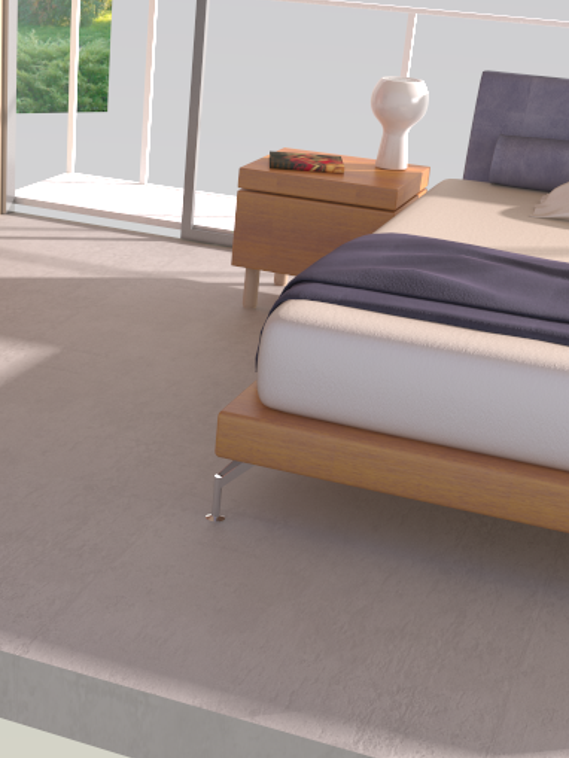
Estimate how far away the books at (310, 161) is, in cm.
521.5
